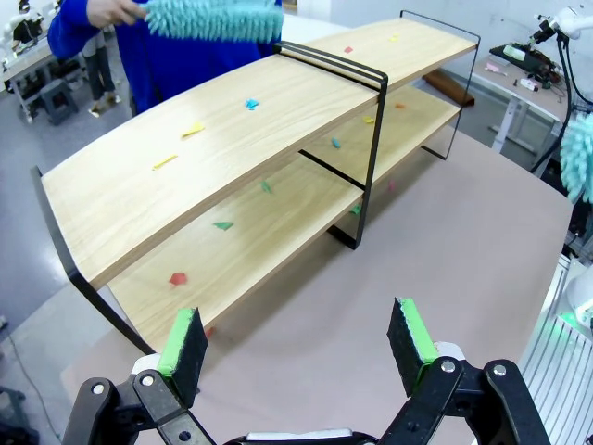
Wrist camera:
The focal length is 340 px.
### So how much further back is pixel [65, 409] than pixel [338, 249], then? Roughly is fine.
50 centimetres.

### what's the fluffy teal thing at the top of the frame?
It looks like a fluffy duster, held in someone's hand.

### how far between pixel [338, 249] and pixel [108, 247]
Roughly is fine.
48 centimetres.

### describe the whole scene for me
Two low two-tier shelf units stand end to end on a table, with small bits of coloured scrap scattered on and around them. A person in blue stands behind them holding something fluffy, and the gripper's two fingers reach in from the bottom. More workbenches and equipment are visible in the background.

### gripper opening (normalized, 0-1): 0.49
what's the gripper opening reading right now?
0.49 (normalized)

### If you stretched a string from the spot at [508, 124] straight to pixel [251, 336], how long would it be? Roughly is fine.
183 centimetres.

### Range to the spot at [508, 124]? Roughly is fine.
160 centimetres.

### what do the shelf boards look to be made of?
They look like light-coloured wood or a wood-effect board.

